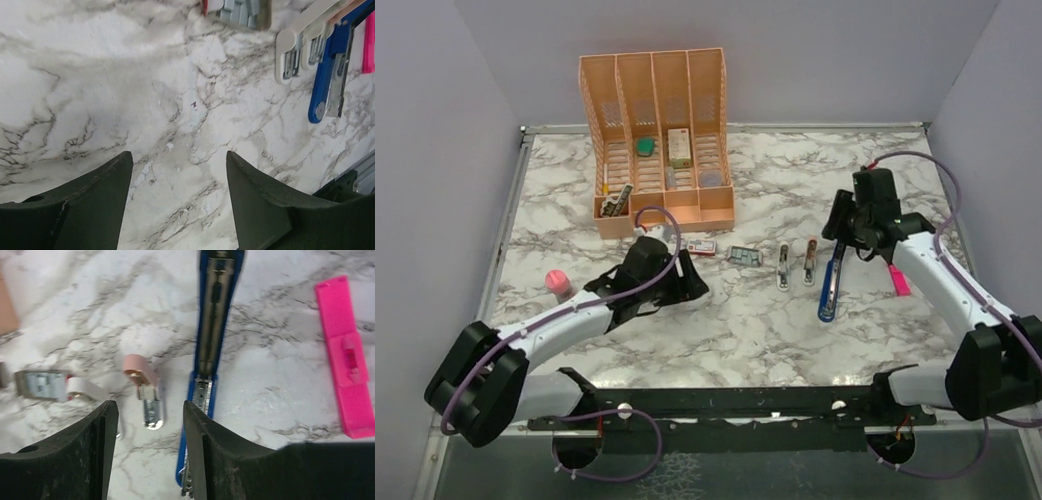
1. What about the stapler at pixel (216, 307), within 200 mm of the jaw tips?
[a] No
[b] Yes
b
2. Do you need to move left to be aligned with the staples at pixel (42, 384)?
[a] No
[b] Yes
b
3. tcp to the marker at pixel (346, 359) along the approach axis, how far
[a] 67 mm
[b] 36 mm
a
